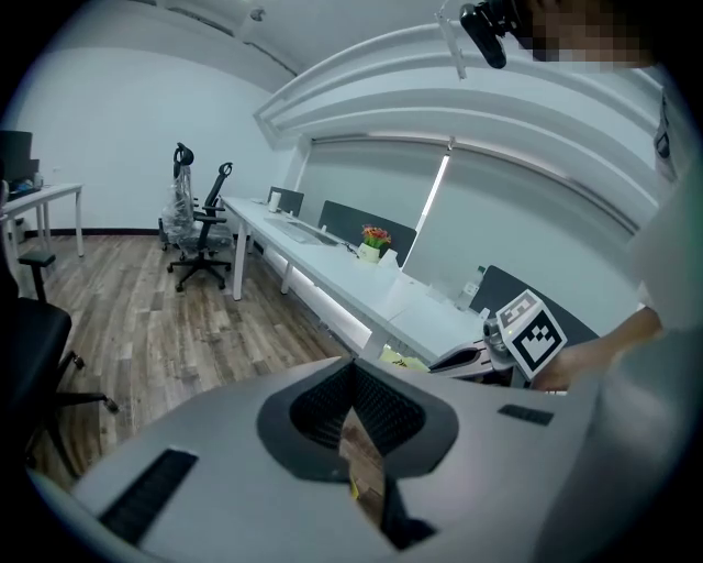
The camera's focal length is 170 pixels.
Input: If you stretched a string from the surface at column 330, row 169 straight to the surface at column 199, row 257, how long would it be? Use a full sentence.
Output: The distance separating the surface at column 330, row 169 and the surface at column 199, row 257 is roughly 1.66 metres.
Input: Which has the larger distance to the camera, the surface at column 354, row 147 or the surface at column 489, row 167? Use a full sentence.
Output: Of the pair the surface at column 354, row 147 and the surface at column 489, row 167, the one farther out is the surface at column 354, row 147.
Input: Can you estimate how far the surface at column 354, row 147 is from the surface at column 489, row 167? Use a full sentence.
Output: Going straight from the surface at column 489, row 167 to the surface at column 354, row 147 covers 1.27 metres.
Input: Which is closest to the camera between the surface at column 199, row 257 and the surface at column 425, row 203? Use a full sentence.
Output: Comparing the surface at column 199, row 257 and the surface at column 425, row 203, the smaller distance from the camera belongs to the surface at column 425, row 203.
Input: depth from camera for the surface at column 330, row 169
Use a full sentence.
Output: The scene depth at the surface at column 330, row 169 is 1.68 metres.
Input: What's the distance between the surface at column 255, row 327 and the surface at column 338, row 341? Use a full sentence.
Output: A string stretched from the surface at column 255, row 327 to the surface at column 338, row 341 would measure 0.66 metres.
